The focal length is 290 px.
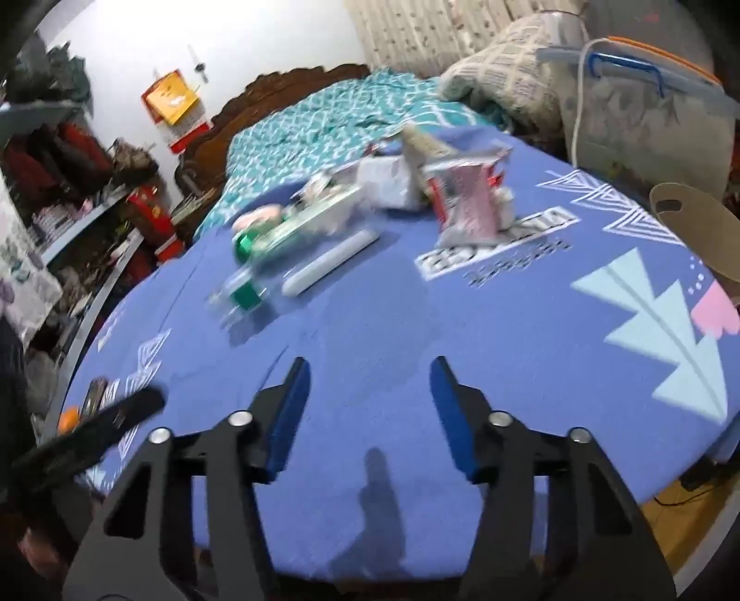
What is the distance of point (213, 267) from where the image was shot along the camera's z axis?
453mm

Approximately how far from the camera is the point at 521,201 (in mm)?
273

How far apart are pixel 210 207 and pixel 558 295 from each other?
82.78 inches

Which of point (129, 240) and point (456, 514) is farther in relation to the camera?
point (129, 240)

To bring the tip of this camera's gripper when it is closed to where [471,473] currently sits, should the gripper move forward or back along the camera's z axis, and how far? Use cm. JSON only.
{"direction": "back", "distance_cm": 6.7}

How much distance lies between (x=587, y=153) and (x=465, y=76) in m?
0.349

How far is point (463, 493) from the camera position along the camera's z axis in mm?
115

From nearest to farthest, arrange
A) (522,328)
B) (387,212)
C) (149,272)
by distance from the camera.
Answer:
(522,328) < (387,212) < (149,272)

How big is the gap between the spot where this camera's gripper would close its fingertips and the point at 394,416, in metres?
0.050

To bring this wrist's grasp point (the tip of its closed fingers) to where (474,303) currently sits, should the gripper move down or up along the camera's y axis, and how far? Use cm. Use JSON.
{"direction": "up", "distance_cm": 3.2}

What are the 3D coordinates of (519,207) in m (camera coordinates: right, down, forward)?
(0.162, -0.098, 0.267)

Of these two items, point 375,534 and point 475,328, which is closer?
point 375,534

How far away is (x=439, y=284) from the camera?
0.228 m

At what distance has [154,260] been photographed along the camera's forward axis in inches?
65.70

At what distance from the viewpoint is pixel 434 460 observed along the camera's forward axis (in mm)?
134

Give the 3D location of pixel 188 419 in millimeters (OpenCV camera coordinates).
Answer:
(-171, 115, 211)

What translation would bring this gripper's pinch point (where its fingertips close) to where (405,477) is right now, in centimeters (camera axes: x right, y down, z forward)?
(1.9, 6.1, 0.2)

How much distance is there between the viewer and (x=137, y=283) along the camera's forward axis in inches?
57.25

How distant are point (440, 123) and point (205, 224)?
71.5cm

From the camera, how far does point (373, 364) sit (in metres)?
0.195

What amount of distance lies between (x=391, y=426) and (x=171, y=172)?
2.560 m

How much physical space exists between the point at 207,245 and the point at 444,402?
2.099ft

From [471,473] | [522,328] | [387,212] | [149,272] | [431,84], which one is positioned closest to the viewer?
[471,473]

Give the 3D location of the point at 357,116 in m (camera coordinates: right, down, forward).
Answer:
(-0.053, -0.809, 1.091)

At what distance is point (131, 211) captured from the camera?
143.8cm

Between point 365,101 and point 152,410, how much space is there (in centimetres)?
193.9

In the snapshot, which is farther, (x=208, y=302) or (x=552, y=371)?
(x=208, y=302)
